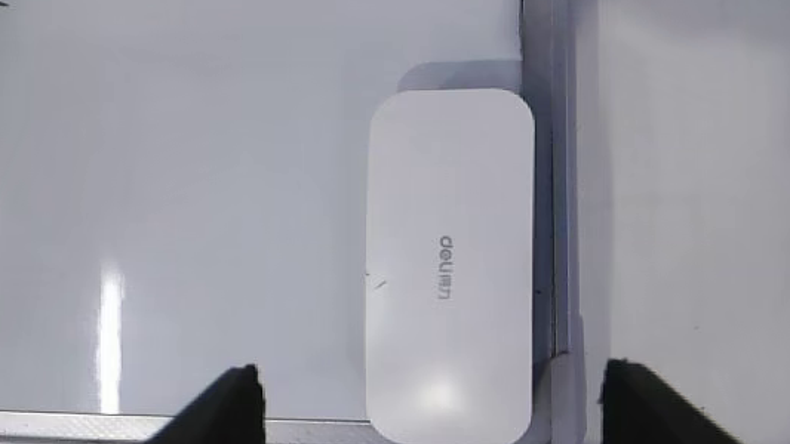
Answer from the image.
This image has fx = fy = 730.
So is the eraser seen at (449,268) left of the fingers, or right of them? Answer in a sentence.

For the eraser seen at (449,268), it's right.

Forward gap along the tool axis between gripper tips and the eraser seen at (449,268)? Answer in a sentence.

The eraser seen at (449,268) is 13.6 cm ahead.

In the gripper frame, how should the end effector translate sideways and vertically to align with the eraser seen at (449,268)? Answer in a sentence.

It's 1.0 cm to the right and 3.8 cm down.

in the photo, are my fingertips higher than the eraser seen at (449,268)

No.

